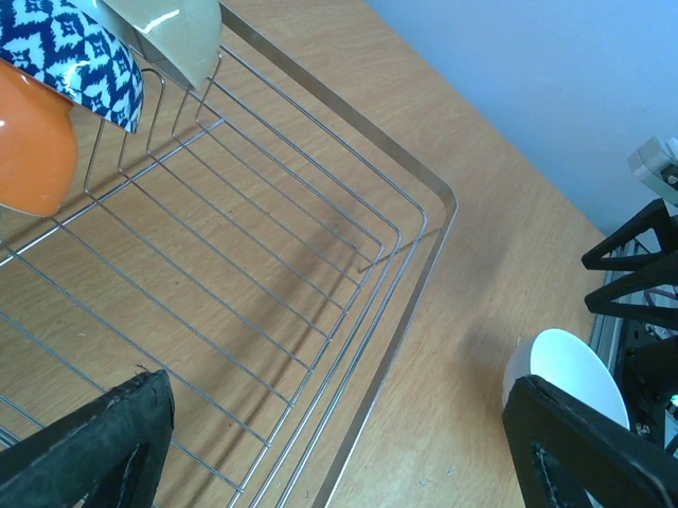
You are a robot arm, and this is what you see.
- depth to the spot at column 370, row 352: 357 mm
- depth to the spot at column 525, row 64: 677 mm
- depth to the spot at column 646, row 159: 291 mm
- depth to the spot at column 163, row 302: 297 mm
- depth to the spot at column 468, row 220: 529 mm
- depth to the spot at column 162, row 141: 369 mm
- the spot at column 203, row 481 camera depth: 253 mm
